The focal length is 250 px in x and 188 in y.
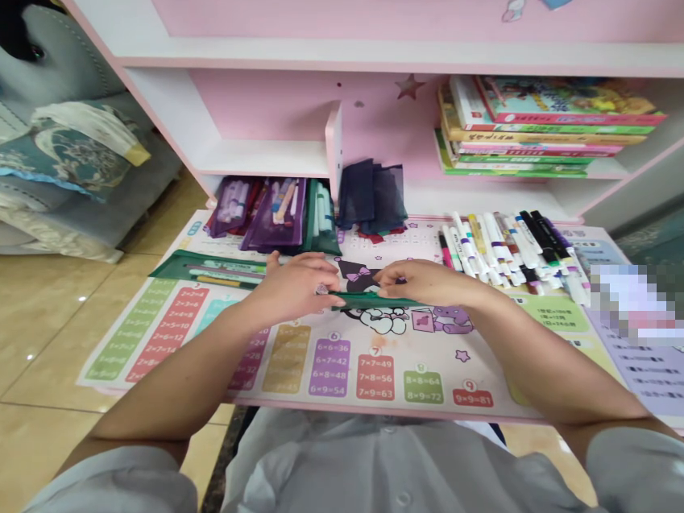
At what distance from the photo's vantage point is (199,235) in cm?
47.0

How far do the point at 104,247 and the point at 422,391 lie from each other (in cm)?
141.0

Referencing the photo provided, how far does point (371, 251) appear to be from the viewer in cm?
45.2

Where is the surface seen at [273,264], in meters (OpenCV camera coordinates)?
(-0.089, 0.014, 0.323)

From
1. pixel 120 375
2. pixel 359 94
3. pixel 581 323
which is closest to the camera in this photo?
pixel 120 375

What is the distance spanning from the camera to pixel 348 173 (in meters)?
0.551

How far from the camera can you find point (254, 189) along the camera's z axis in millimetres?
499

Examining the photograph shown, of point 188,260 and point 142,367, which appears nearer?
point 142,367

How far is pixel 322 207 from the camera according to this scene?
0.463m

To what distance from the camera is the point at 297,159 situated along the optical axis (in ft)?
1.570

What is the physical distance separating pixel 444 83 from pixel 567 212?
1.359ft

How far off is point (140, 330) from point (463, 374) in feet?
1.472

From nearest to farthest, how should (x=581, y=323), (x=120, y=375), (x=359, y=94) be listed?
(x=120, y=375) → (x=581, y=323) → (x=359, y=94)

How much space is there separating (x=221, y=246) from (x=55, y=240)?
3.301ft

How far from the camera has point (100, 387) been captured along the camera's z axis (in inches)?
12.38

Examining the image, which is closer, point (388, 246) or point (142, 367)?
point (142, 367)

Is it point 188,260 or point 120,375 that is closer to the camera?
point 120,375

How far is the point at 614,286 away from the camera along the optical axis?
38.5 centimetres

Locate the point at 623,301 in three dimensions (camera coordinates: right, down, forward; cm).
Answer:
(43.5, 9.2, 37.9)

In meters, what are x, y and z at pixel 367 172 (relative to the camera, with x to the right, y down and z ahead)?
(0.051, -0.223, 0.499)

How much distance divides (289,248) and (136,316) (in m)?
0.256

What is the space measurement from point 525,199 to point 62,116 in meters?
1.506

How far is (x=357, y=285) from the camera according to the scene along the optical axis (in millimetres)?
409
